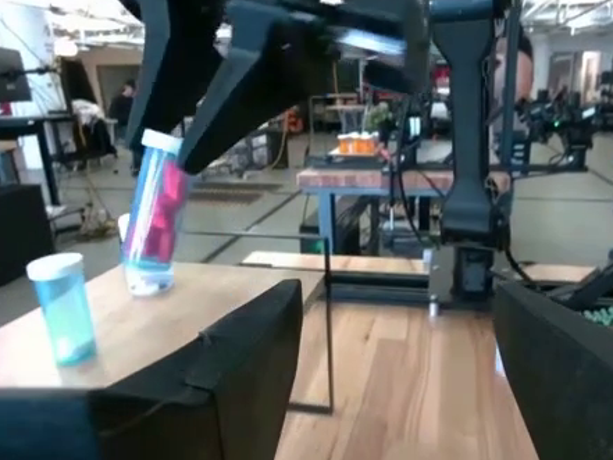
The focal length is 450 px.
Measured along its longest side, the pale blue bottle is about 7 cm.
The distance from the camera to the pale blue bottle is 26 cm.
